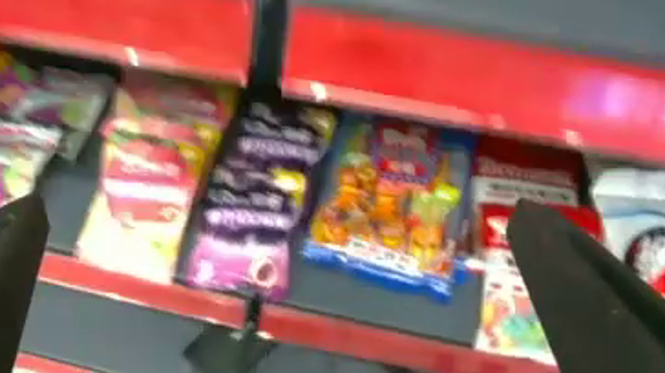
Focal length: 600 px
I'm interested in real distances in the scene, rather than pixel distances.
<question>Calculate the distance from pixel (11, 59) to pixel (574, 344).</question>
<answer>79.6 centimeters</answer>
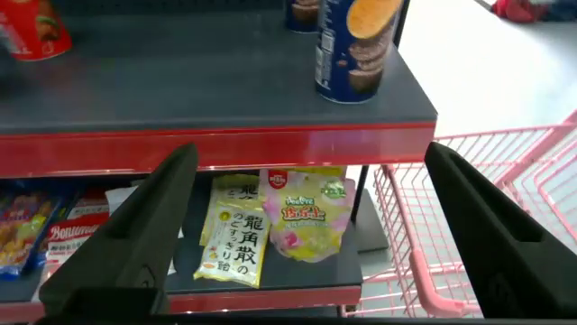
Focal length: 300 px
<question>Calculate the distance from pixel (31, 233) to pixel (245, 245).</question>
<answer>46.7 centimeters</answer>
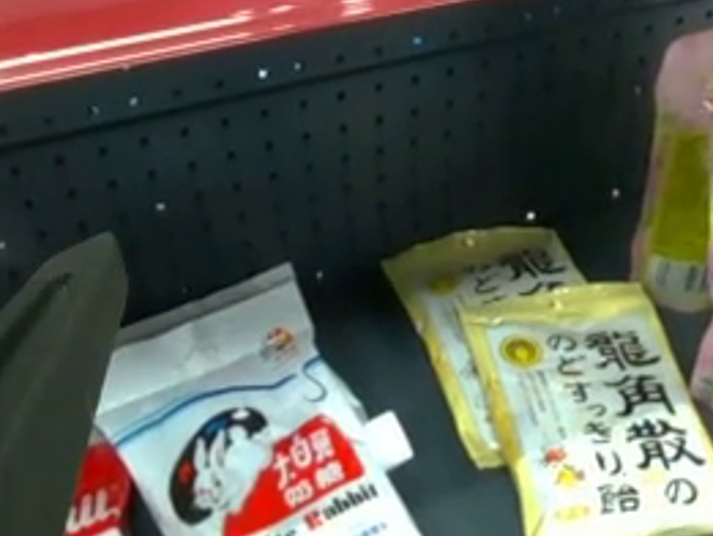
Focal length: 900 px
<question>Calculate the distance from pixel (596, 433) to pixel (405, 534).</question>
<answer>13.1 centimeters</answer>
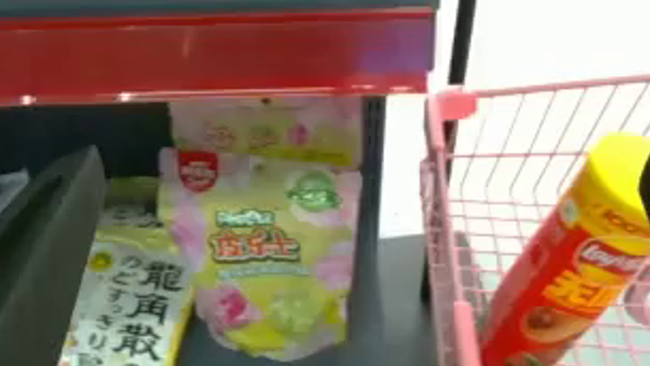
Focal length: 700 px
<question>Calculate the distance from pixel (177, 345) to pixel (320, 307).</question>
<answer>14.8 centimeters</answer>
